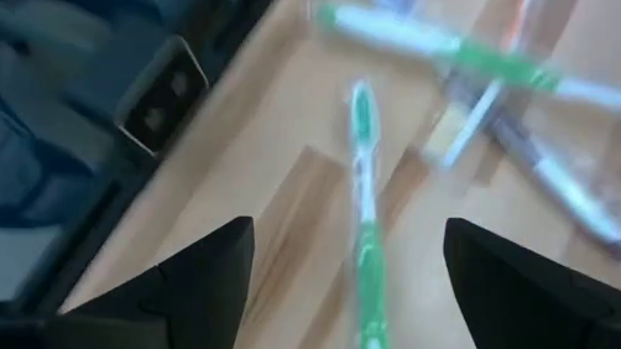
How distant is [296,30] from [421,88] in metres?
0.071

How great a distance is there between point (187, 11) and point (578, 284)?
0.163m

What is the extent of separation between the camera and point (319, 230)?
7.31 inches

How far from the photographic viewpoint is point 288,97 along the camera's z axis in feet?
0.655

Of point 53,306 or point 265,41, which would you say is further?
point 265,41

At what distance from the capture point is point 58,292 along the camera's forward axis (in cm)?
17.7

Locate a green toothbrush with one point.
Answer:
(364, 238)

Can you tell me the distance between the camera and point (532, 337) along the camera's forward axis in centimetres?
7.1

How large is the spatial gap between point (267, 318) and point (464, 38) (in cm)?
17.0

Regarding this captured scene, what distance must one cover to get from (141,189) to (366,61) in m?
0.127

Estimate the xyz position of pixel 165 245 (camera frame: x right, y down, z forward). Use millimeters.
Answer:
(-66, 32, 182)

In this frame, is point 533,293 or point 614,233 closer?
point 533,293

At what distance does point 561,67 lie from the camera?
0.207 m

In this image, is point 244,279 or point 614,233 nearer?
point 244,279

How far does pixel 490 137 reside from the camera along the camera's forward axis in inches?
7.79

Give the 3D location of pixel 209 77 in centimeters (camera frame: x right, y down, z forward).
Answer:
(-5.0, -4.8, 19.9)

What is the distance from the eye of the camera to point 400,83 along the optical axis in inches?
7.98

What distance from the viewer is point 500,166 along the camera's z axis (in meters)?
0.195
